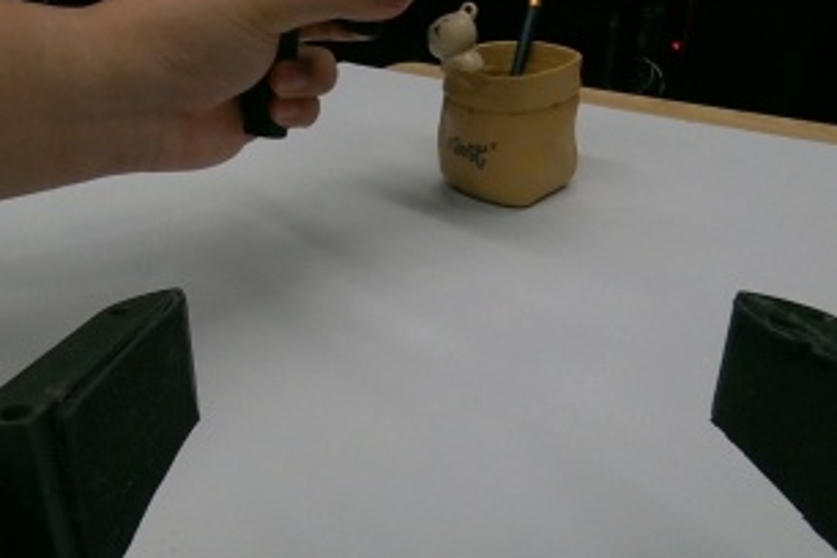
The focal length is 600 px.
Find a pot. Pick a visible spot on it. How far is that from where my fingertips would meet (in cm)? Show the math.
Where the fingertips would meet: pixel (448, 326), depth: about 11.2 cm
Pot: pixel (507, 121), depth: about 32.1 cm
Ahead = object depth - fingertip depth = 32.1 - 11.2 = 20.9 cm
Right of the fingertips: about 4.9 cm
Down from the fingertips: about -9.9 cm
Total distance = sqrt(ahead^2 + right^2 + down^2) = sqrt(20.9^2 + 4.9^2 + (-9.9)^2) = 23.6 cm
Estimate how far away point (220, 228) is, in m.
0.366
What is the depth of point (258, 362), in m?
0.259
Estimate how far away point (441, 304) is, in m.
0.279
